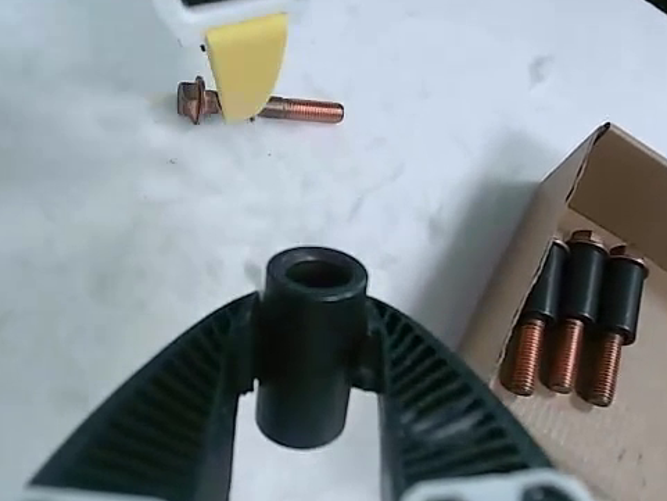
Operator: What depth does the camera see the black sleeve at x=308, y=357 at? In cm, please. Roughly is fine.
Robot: Roughly 12 centimetres from the viewpoint.
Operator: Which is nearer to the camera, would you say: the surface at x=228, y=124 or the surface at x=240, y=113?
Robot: The surface at x=240, y=113 is nearer the lens.
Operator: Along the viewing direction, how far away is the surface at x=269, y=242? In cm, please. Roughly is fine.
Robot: Approximately 25 centimetres.
